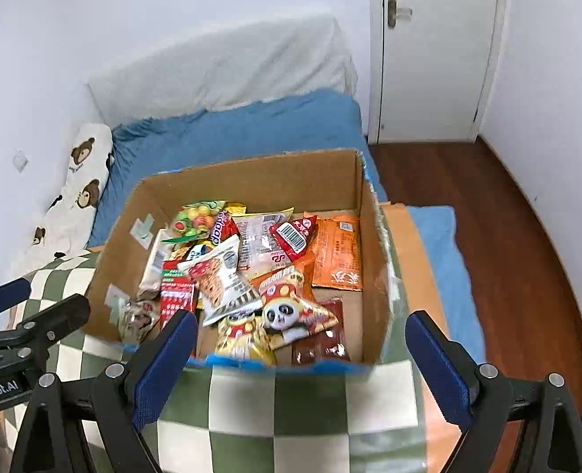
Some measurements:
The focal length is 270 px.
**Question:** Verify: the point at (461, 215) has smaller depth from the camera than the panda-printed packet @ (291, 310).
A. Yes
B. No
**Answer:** B

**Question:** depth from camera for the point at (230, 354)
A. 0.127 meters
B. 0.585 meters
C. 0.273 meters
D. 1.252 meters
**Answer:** C

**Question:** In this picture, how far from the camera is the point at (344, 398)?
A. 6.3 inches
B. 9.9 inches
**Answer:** B

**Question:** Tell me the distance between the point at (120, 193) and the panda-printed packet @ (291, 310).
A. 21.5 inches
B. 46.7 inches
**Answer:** B

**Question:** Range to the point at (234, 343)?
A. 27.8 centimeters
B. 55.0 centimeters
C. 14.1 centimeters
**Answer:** A

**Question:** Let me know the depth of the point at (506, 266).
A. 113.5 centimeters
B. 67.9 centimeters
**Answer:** A

